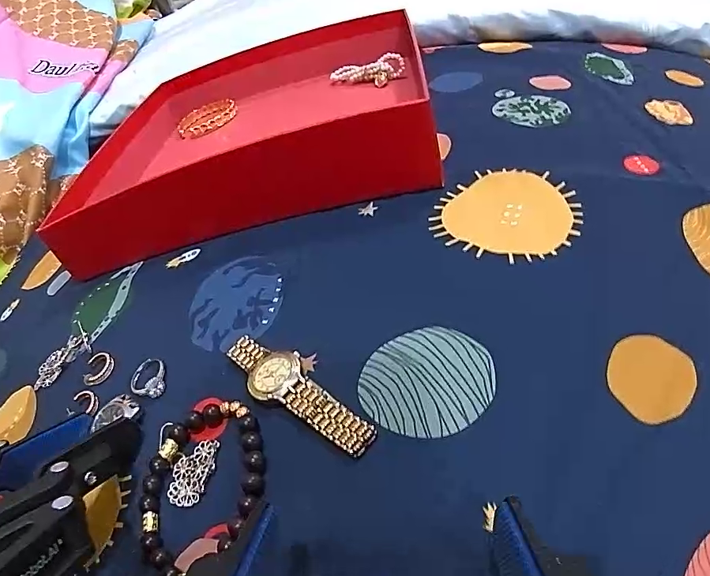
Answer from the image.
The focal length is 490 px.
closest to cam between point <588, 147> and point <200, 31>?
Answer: That's point <588, 147>.
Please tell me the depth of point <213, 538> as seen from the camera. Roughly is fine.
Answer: Approximately 144 millimeters.
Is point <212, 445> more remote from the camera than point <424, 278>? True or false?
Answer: False
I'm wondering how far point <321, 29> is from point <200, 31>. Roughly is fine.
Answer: ~325 millimeters
